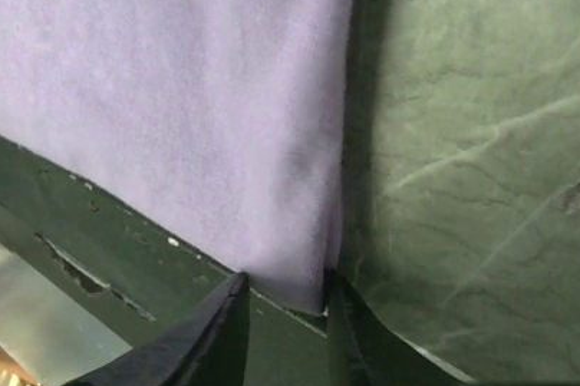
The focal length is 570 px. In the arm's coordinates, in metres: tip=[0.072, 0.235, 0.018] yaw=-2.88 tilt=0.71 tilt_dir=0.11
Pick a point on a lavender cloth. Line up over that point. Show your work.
Lavender cloth: at (138, 26)
Going straight down, the gripper lands at: (287, 286)
Error right in the picture ≈ -0.047 m
Error up in the picture ≈ 0.057 m
Picture right, in the arm's axes = (cos(yaw), sin(yaw)) = (cos(-2.88), sin(-2.88)) = (-0.966, -0.259)
Picture up, in the arm's axes = (-sin(yaw), cos(yaw)) = (0.259, -0.966)
Move = error right × picture right + error up × picture up = -0.047 × (-0.966, -0.259) + 0.057 × (0.259, -0.966) = (0.060, -0.043) m
Goal = tip + move = (0.072, 0.235) + (0.060, -0.043) = (0.132, 0.192) m
Distance to move = √(0.060² + (-0.043)²) = 0.074 m
Already lined up (within 0.02 m)? 0.074 ≥ 0.02, so no
